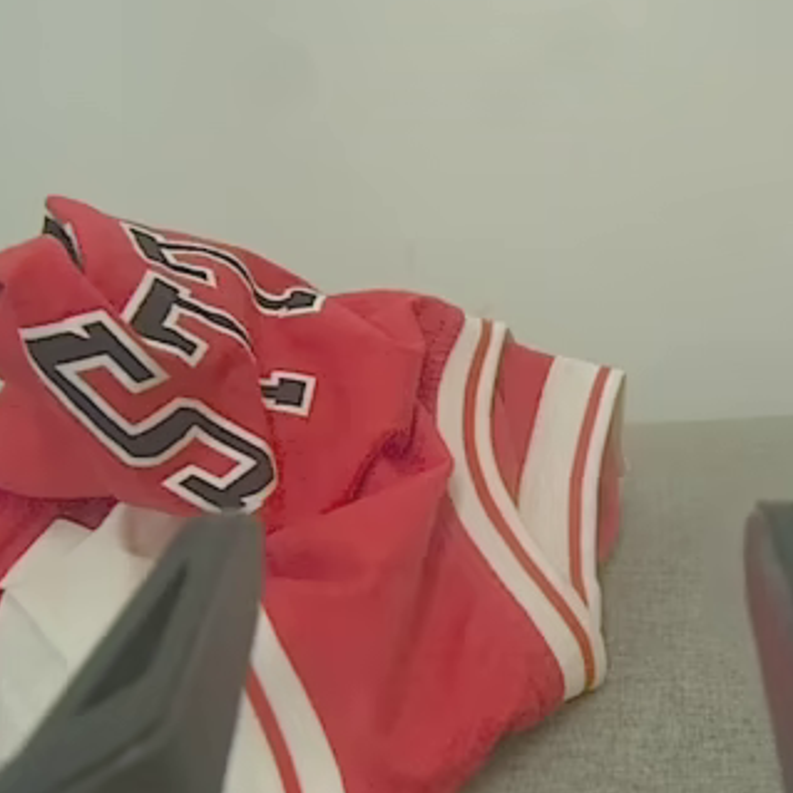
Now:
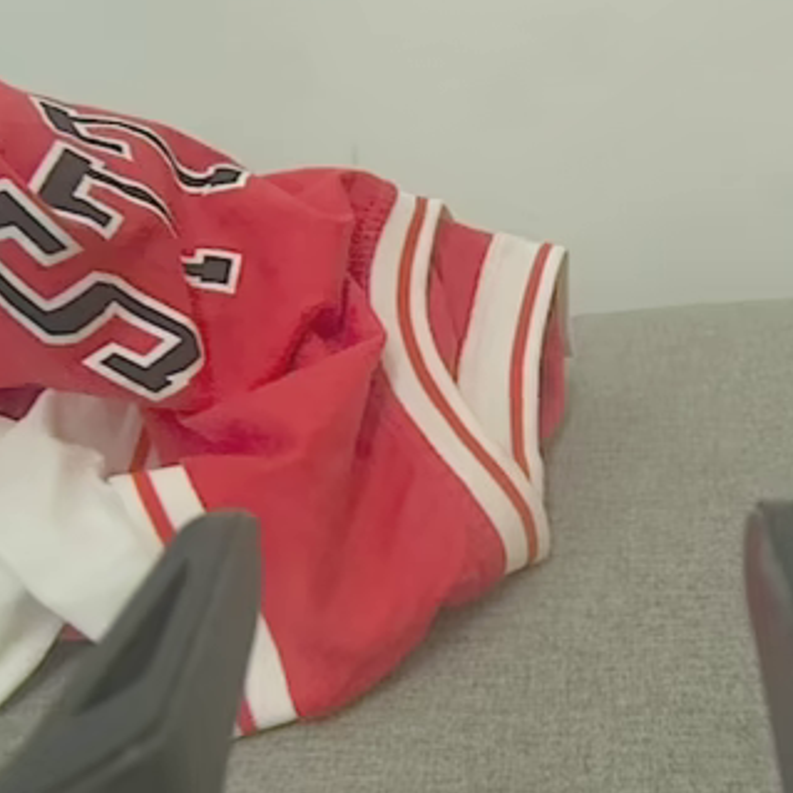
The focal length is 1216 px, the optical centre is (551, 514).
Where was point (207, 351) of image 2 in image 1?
[281, 474]
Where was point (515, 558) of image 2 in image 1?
[573, 684]
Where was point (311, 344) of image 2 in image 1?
[381, 469]
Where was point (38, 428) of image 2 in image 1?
[111, 540]
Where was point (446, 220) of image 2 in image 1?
[509, 342]
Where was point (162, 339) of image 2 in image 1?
[239, 462]
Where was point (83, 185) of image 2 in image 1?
[171, 314]
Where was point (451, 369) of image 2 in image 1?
[512, 492]
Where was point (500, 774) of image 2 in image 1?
out of view
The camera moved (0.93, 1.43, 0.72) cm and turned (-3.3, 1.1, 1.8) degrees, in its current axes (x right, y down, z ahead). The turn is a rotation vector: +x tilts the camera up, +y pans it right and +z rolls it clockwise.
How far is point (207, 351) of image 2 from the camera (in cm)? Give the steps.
In image 1: (281, 474)
Lens distortion: small
Without the rotation = (281, 474) rotated by (3.3, -1.1, -1.8) degrees = (253, 412)
Parallax in y = 412 - 351 = 61 px
Pixels from centre = 412 - 514 = -102 px
Depth = (focal length * move down - pixels from centre * move ahead) / parallax = (1216 * 1.43 - (-102) * 0.72) / 61 = (1738.88 - (-73.44)) / 61 = 1812.32 / 61 = 29.7 cm
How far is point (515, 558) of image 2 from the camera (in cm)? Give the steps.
In image 1: (573, 684)
Lens distortion: small
Without the rotation = (573, 684) rotated by (3.3, -1.1, -1.8) degrees = (554, 613)
Parallax in y = 613 - 558 = 55 px
Pixels from centre = 613 - 514 = 99 px
Depth = (focal length * move down - pixels from centre * move ahead) / parallax = (1216 * 1.43 - 99 * 0.72) / 55 = (1738.88 - 71.28) / 55 = 1667.6 / 55 = 30.3 cm
